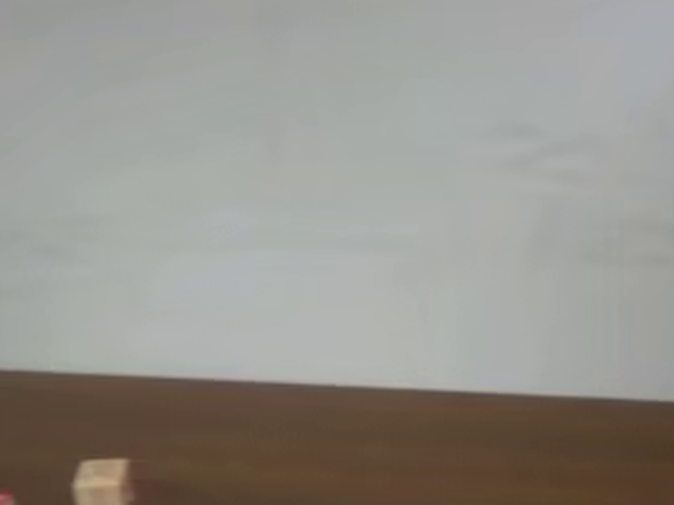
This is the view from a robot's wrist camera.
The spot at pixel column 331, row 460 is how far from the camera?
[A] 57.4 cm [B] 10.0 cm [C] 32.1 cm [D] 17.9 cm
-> [A]
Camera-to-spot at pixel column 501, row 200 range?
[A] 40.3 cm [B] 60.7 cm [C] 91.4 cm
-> [B]
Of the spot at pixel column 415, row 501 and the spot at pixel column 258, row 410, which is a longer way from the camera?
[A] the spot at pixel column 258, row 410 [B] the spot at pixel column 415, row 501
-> [A]
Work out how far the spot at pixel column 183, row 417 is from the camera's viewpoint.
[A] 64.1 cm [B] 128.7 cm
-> [A]
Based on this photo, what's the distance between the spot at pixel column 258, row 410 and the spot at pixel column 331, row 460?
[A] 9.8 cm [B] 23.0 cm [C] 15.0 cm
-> [A]
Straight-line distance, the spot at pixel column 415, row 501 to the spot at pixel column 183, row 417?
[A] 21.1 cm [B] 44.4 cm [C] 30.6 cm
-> [A]
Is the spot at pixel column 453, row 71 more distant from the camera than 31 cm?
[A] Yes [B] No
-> [A]
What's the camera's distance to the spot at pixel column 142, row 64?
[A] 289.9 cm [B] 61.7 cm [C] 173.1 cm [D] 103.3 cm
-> [B]
